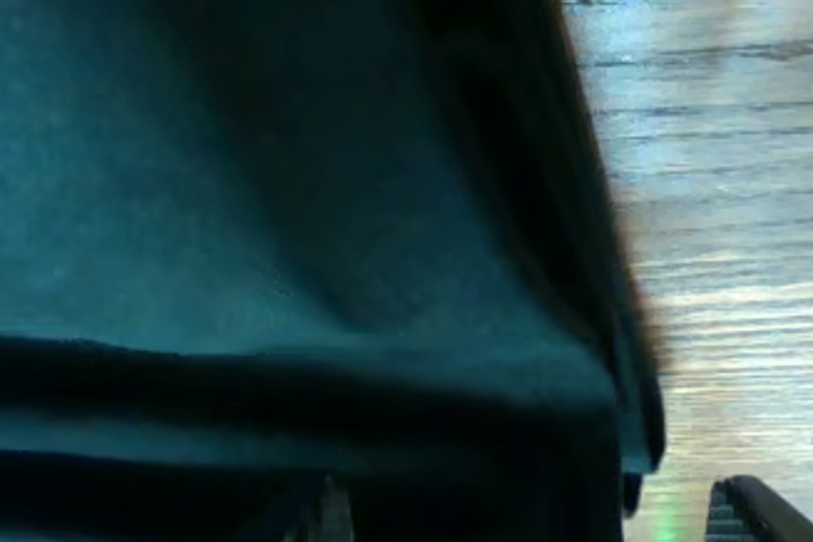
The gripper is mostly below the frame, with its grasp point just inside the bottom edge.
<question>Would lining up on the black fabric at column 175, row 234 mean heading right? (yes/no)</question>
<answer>no</answer>
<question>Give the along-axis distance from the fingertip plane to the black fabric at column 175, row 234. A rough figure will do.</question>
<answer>3 centimeters</answer>
